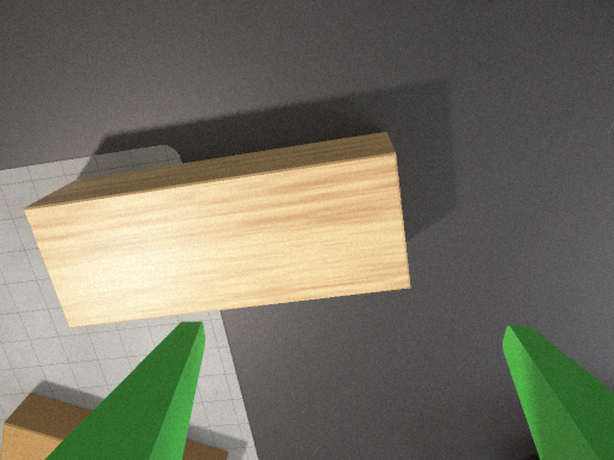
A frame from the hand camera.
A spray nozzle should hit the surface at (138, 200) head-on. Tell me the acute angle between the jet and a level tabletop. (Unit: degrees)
90 deg
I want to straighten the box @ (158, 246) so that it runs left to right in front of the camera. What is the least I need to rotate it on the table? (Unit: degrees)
10 deg
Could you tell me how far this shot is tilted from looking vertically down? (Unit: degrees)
22 deg
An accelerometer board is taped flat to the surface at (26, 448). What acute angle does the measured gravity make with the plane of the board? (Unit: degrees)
90 deg
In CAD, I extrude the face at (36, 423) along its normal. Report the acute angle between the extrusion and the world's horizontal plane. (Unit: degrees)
0 deg
